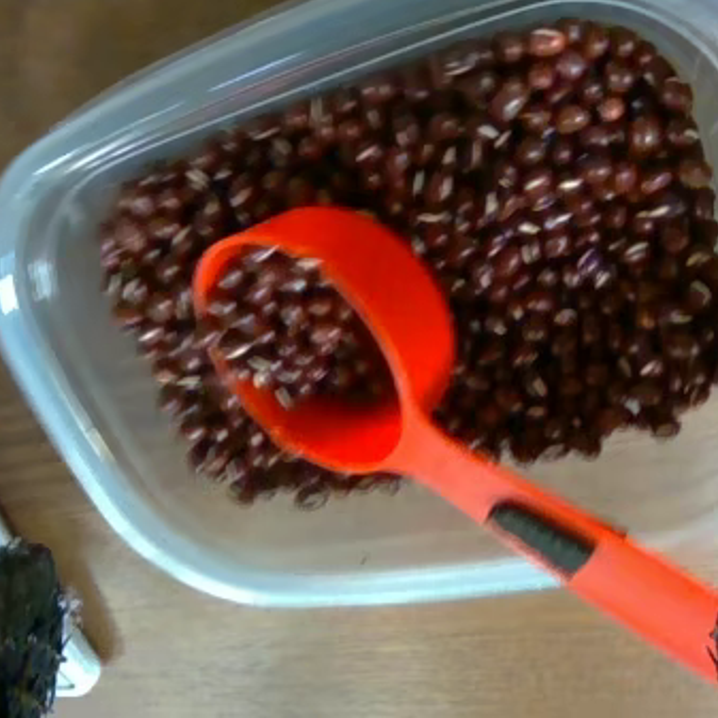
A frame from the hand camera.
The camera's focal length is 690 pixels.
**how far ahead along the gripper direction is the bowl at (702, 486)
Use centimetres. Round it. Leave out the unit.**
4

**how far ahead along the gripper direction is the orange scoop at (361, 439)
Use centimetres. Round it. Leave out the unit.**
6

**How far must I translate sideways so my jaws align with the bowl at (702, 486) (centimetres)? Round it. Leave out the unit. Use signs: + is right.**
6

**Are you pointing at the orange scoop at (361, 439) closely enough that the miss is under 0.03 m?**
Yes

